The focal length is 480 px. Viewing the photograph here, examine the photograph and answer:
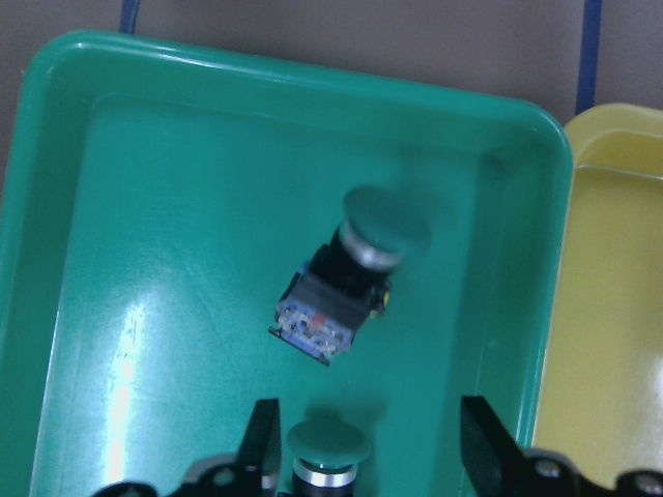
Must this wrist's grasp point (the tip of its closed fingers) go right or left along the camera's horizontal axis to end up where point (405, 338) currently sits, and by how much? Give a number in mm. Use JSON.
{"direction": "right", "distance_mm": 25}

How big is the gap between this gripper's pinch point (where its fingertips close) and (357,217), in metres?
0.09

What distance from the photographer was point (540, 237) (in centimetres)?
22.3

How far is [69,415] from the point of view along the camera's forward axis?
234 mm

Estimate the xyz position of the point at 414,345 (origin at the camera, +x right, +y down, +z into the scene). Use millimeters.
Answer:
(41, 49, 245)

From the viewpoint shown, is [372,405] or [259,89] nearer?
[259,89]

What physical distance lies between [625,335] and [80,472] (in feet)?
0.94

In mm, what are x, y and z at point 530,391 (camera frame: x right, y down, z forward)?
(90, 65, 219)

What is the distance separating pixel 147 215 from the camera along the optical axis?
0.24 meters

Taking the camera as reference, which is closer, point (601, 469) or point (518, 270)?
point (518, 270)

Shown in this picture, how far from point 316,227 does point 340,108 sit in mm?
59

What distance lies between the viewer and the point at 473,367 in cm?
24.5

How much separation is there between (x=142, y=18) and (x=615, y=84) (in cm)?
24.9

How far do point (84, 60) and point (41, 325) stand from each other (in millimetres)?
124

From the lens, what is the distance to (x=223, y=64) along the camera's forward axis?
20.9 cm

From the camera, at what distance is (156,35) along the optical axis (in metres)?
0.24

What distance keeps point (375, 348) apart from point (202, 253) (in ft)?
0.32

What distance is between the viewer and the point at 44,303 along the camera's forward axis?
0.745 ft

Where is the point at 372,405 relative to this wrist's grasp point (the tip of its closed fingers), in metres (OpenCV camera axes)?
(0.008, 0.022, 0.084)

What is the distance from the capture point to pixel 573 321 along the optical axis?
254 millimetres

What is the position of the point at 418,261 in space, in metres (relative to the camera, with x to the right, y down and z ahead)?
(0.043, 0.007, 0.245)

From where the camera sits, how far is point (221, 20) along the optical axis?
9.58 inches

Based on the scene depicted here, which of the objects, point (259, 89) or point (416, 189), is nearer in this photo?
point (259, 89)

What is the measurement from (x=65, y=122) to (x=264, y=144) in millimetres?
93

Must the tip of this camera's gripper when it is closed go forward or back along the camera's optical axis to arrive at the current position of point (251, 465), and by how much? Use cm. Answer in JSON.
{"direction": "back", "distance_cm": 4.5}
